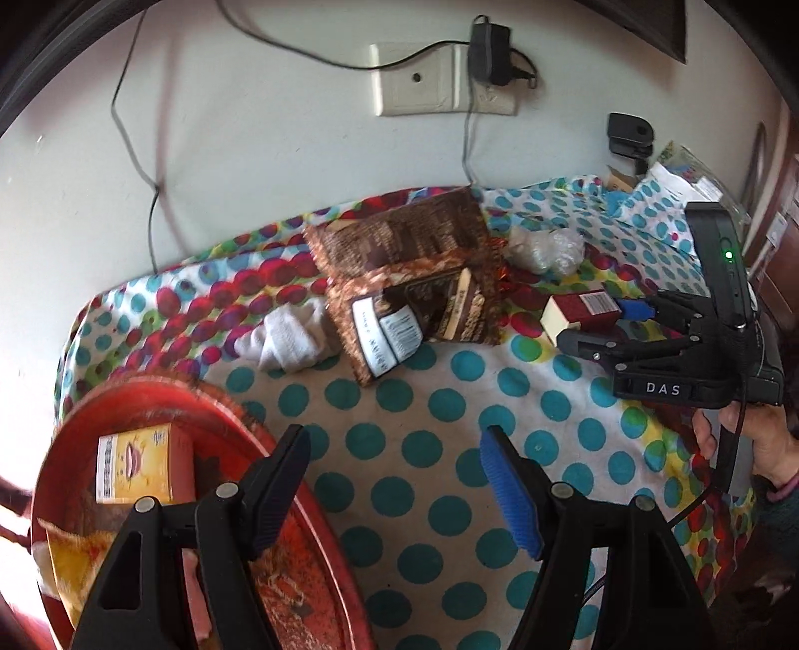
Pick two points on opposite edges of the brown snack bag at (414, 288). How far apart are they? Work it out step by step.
True span ≈ 8.4 cm
Edges: (390, 210), (430, 339)
Apparent span = sqrt((430 - 390)^2 + (339 - 210)^2) = 135 px
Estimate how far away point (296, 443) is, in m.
0.098
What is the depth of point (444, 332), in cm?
19.7
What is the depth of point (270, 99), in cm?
20.3
